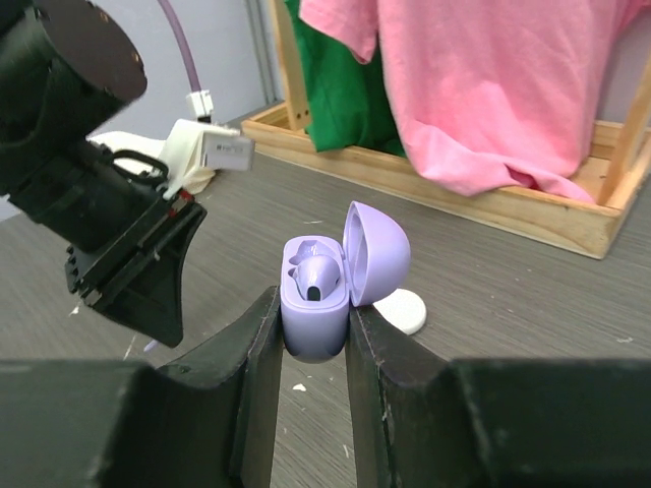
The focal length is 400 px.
is the point at (395, 284) further away than 5.2 cm from cam
A: Yes B: No
A: Yes
Depth estimate for the point at (178, 408), please.
A: 7.7 cm B: 4.6 cm
B: 4.6 cm
the point at (499, 258) further than 20 cm from cam
A: No B: Yes
B: Yes
Depth reading at the point at (520, 198)?
A: 200.9 cm B: 92.4 cm C: 19.5 cm D: 42.5 cm
D: 42.5 cm
Which is nearer to us in this shot, the point at (538, 306) or the point at (401, 121)?
A: the point at (401, 121) B: the point at (538, 306)
B: the point at (538, 306)
